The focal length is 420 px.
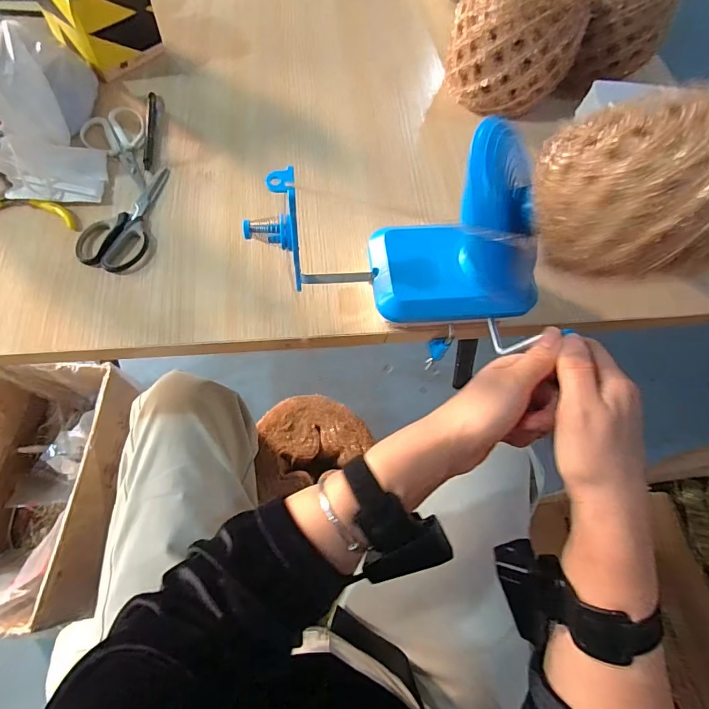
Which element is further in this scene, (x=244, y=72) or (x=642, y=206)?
(x=244, y=72)

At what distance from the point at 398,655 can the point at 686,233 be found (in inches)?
16.90

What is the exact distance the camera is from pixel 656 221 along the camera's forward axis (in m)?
0.249

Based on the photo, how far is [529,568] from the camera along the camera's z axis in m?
0.315

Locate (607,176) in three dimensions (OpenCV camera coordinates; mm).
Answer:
(149, -106, 255)

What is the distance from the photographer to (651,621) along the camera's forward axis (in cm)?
28.4

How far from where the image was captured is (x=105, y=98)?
0.525 metres

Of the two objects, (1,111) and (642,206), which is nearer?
(642,206)

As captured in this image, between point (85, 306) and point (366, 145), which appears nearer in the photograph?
point (85, 306)

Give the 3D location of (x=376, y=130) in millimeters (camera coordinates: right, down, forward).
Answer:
(26, -297, 548)

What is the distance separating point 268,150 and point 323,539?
0.449m

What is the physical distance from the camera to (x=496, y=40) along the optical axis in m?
0.485

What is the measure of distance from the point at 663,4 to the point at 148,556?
34.75 inches

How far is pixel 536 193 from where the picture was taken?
288 mm

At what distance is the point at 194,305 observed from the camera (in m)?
0.413

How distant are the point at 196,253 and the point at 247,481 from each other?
37.3cm

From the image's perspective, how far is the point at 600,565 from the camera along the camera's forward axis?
28.6cm

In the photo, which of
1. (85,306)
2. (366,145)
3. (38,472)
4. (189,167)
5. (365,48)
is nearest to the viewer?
(85,306)

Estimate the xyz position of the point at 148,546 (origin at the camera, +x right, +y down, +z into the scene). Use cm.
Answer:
(-24.1, 22.3, 47.5)

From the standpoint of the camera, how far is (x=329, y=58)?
1.982ft

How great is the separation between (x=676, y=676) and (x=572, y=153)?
768mm

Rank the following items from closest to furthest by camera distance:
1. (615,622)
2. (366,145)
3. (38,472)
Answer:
1. (615,622)
2. (366,145)
3. (38,472)

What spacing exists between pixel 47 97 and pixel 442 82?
0.499 m
